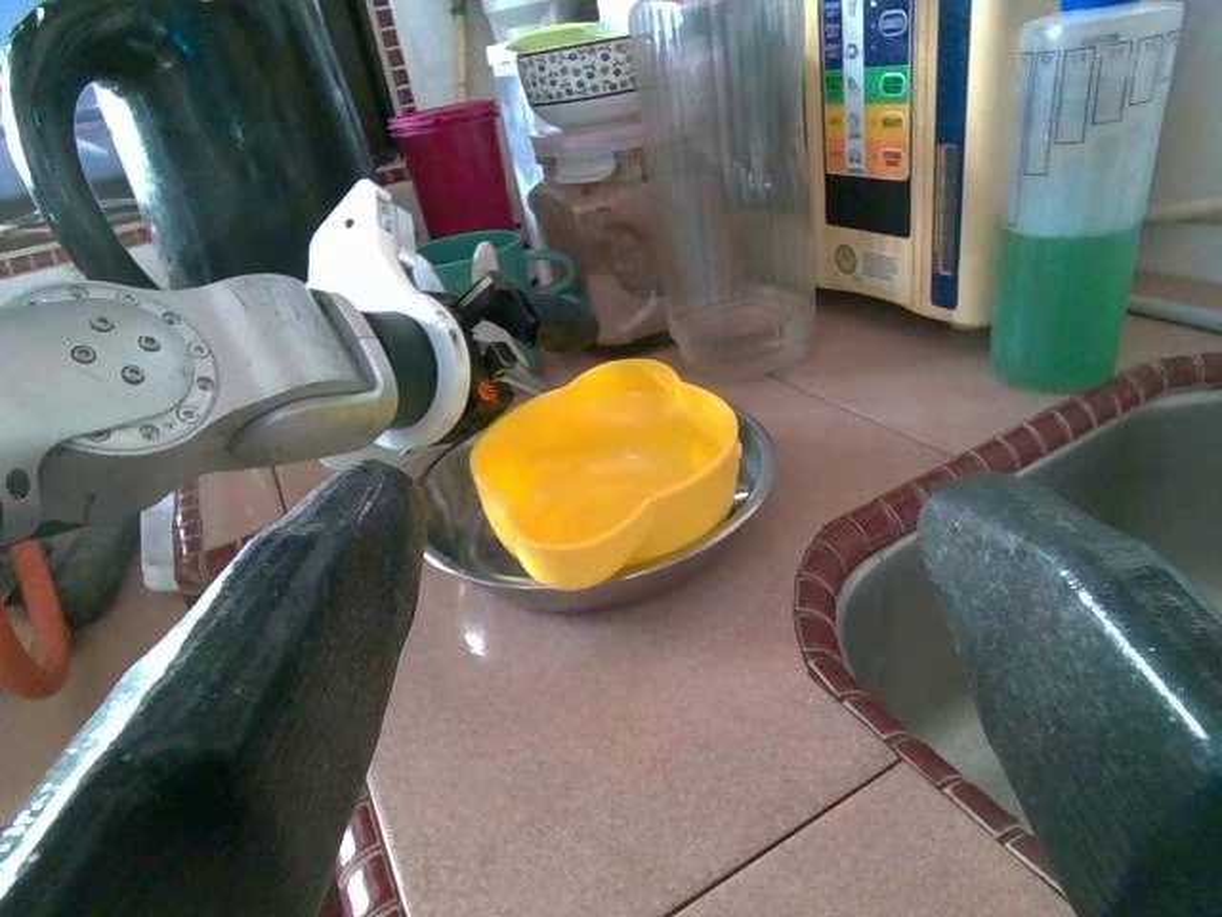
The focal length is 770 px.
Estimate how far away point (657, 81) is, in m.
0.420
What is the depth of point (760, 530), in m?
0.339
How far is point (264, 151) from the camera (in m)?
0.452
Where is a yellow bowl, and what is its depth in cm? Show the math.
Location: (608, 472)
Edges: (494, 530), (732, 411)
Span in the image = sqrt((732 - 494)^2 + (530 - 411)^2) = 266 px
Physical span ≈ 10.9 cm
Depth = focal length * physical span / span in the image = 770 * 10.9 / 266 = 31.6 cm
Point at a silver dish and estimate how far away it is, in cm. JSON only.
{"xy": [464, 549], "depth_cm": 34.1}
